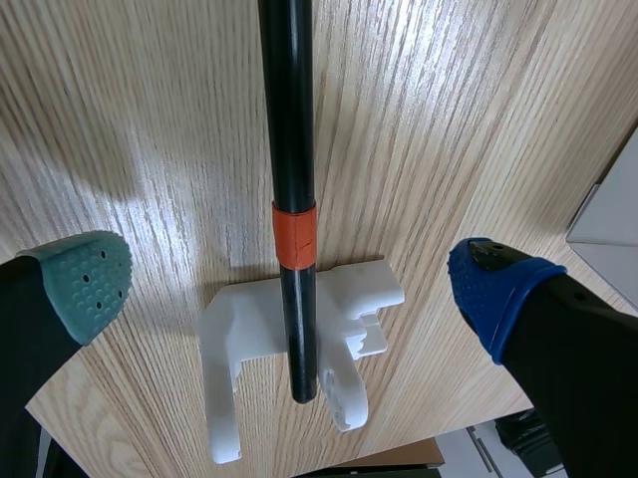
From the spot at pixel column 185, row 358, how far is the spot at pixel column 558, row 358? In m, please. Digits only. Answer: 0.167
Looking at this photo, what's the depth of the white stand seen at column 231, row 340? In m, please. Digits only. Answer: 0.152
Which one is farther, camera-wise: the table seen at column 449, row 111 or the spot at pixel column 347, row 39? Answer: table seen at column 449, row 111
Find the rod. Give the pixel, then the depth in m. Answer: column 287, row 130, 0.092 m
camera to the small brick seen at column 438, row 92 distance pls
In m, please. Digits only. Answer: Not visible
